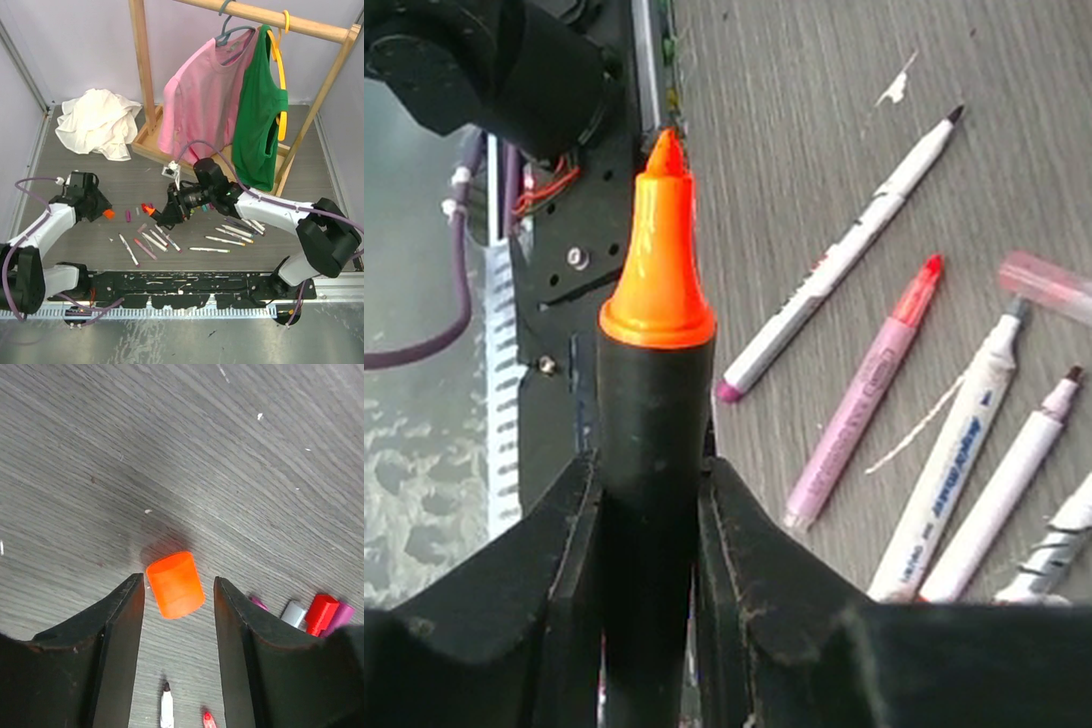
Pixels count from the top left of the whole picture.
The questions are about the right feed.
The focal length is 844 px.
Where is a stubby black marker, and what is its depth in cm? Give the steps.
Position in the image: (649, 409)
Edges: (598, 453), (701, 455)
Size in the image = √((701 - 598)² + (455 - 453)²) = 103 px
Real size ≈ 1.4 cm
Depth = focal length · real size / size in the image = 844 · 1.4 / 103 = 11.5 cm
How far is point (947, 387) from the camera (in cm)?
27.6
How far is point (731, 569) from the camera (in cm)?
9.1
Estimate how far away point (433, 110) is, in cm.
35.8
